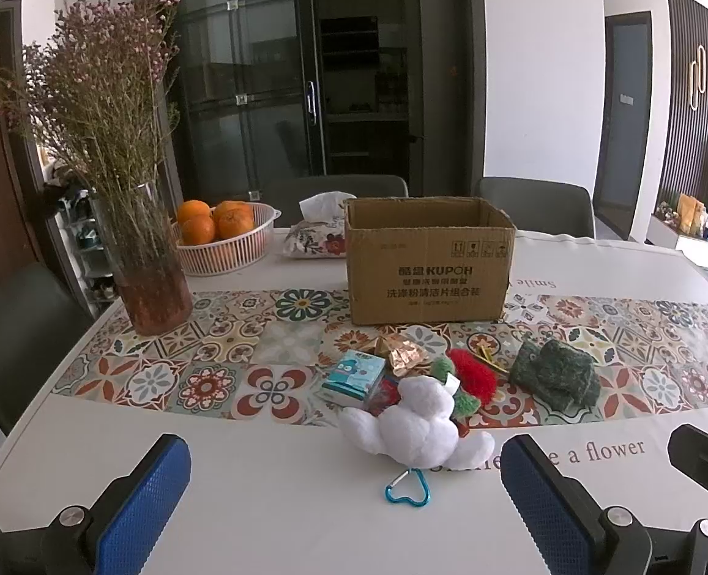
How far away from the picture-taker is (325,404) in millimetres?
428

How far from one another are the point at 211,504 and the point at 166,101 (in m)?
1.94

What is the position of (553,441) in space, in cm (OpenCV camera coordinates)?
(22.7, 16.7, 35.5)

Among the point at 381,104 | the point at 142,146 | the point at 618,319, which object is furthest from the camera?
the point at 381,104

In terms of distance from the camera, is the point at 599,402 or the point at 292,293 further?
the point at 292,293

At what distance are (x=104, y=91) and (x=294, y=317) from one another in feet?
1.47

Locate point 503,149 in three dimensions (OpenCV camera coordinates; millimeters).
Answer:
(671, -636, 1527)

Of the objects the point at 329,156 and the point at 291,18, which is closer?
the point at 291,18

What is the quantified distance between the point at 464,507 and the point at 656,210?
10.163 feet

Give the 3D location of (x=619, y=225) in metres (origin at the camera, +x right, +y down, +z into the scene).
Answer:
(2.481, -0.659, 2.866)

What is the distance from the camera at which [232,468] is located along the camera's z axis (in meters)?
0.35

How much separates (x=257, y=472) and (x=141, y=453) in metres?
0.15

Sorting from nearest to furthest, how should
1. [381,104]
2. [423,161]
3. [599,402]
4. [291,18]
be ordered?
[599,402] → [291,18] → [423,161] → [381,104]

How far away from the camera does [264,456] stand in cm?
36.5

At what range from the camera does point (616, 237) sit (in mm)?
2828

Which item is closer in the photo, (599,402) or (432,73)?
(599,402)

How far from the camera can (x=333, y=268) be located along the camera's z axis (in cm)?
72.5

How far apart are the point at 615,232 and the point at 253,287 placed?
138.50 inches

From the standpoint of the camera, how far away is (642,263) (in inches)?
29.02

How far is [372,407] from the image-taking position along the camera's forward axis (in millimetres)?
400

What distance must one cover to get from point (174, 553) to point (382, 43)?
12.124 feet

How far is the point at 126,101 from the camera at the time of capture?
0.40 m

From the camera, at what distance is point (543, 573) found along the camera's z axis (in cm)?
23.0
